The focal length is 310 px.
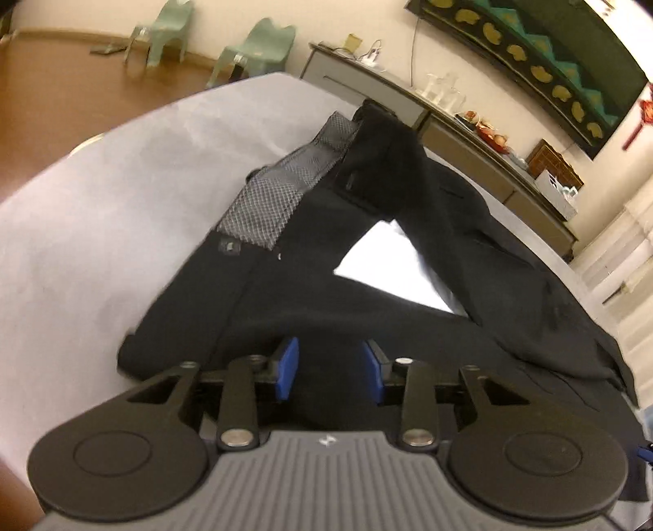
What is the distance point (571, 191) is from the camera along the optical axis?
1.218m

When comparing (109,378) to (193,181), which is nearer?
(109,378)

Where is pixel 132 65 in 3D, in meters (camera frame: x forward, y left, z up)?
(1.226, 1.249, 1.310)

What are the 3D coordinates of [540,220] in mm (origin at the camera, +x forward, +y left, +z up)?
(1259, -1072, 275)

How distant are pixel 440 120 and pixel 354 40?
0.646 m

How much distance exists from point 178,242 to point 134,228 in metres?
0.033

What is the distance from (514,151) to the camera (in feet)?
4.443

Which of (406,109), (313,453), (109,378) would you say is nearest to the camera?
(313,453)

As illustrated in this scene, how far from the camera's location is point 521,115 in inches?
48.45

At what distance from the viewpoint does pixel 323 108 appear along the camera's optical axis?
442 millimetres

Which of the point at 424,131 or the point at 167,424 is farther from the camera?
the point at 424,131

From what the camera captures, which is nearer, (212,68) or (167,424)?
(167,424)

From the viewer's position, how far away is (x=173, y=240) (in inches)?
6.80

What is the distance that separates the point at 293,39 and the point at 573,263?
6.868ft

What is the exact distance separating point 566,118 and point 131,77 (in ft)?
7.904

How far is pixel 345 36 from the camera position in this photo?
1243 mm

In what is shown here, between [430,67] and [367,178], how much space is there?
1462 mm

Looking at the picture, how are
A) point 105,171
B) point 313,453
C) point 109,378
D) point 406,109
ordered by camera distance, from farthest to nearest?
point 406,109, point 105,171, point 109,378, point 313,453

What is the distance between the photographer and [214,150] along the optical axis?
0.247m

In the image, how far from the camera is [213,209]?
0.204 meters

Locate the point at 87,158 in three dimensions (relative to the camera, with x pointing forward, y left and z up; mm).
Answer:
(170, 199, 94)

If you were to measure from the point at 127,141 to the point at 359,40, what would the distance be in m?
1.523

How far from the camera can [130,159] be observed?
0.193 m
